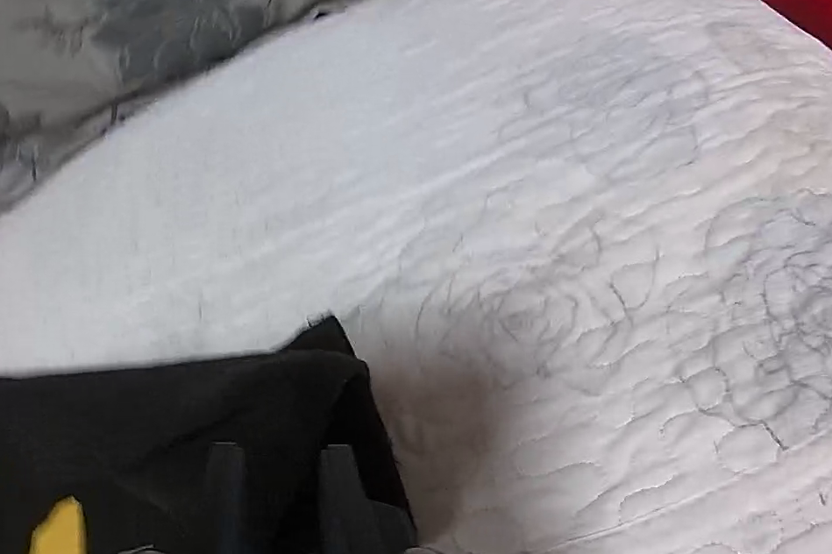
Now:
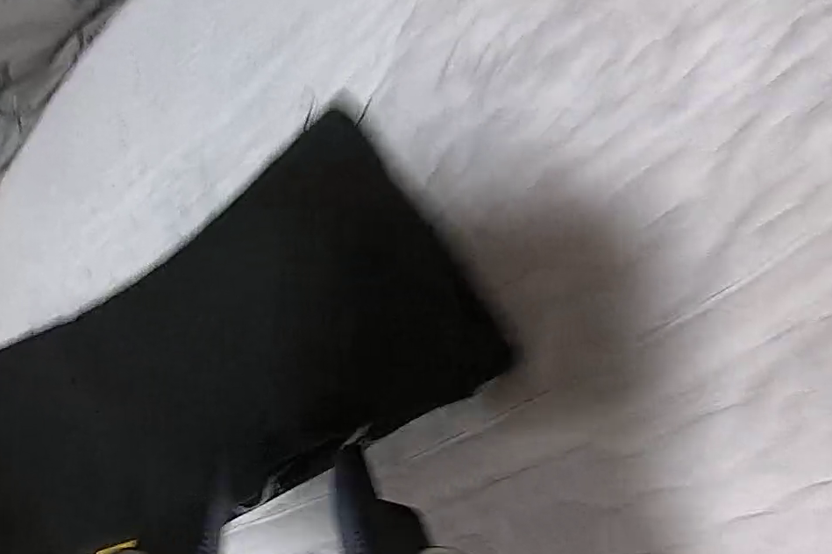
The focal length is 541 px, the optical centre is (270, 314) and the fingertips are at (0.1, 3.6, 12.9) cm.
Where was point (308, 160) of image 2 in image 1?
[301, 348]
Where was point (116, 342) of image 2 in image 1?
[89, 415]
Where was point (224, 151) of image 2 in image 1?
[223, 298]
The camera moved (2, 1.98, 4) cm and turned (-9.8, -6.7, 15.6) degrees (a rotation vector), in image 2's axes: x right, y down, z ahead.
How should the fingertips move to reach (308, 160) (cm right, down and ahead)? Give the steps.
Match in image 1: (301, 348)
Lens distortion: small
Without the rotation = (301, 348) rotated by (9.8, 6.7, -15.6) degrees = (360, 238)
Disparity in y = 238 - 160 = 78 px
Pixels from centre = 238 - 314 = -76 px
Depth = (focal length · move down - pixels from centre · move ahead) / disparity = (541 · 1.98 - (-76) · 4) / 78 = (1071.18 - (-304)) / 78 = 1375.18 / 78 = 17.6 cm
Right of the camera ≈ 1.3 cm
Down from the camera ≈ -5.2 cm
Offset = (right, down, depth) - fingertips = (1.3, -5.2, 17.6) - (0.1, 3.6, 12.9) = (1.2, -8.8, 4.7) cm
If I closed now, would that point be between the fingertips? no
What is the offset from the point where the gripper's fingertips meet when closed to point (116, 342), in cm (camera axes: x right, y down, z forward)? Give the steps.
Match in image 1: (89, 415)
Lens distortion: small
Without the rotation = (89, 415) rotated by (9.8, 6.7, -15.6) degrees = (179, 355)
Disparity in x = 179 - 116 = 63 px
Pixels from centre = 179 - 270 = -91 px
Depth = (focal length · move right - pixels from centre · move ahead) / disparity = (541 · 2 - (-91) · 4) / 63 = (1082 - (-364)) / 63 = 1446 / 63 = 23.0 cm
Right of the camera ≈ -6.7 cm
Down from the camera ≈ 1.2 cm
Offset = (right, down, depth) - fingertips = (-6.7, 1.2, 23.0) - (0.1, 3.6, 12.9) = (-6.8, -2.4, 10.1) cm
If I closed now, would that point be between the fingertips? no
